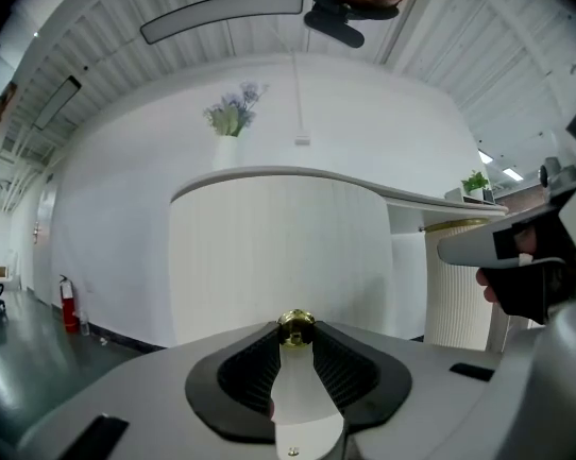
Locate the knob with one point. x=297, y=331
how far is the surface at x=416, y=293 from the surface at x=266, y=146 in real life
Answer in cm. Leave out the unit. 125.6
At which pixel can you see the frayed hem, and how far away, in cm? no frayed hem visible
